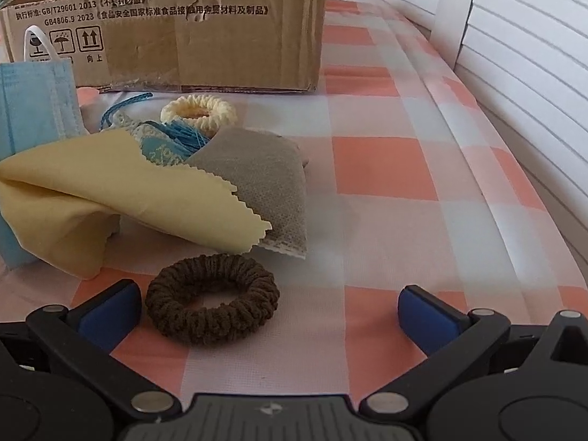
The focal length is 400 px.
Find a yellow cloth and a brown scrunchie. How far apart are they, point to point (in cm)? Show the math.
Yellow cloth: pixel (63, 195), depth ≈ 13.5 cm
Brown scrunchie: pixel (182, 282), depth ≈ 14.3 cm
Difference in the image plane ≈ 5.5 cm
Depth difference = 14.3 − 13.5 = 0.8 cm
Straight-line distance = √(difference in the image plane² + depth difference²) = √(5.5² + 0.8²) = 5.6 cm
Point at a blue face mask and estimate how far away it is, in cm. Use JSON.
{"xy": [18, 106], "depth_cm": 13.6}
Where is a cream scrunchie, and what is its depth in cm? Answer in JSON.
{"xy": [208, 113], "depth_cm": 25.1}
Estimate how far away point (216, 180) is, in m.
0.162
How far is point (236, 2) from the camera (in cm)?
23.3
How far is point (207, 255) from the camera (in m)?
0.168
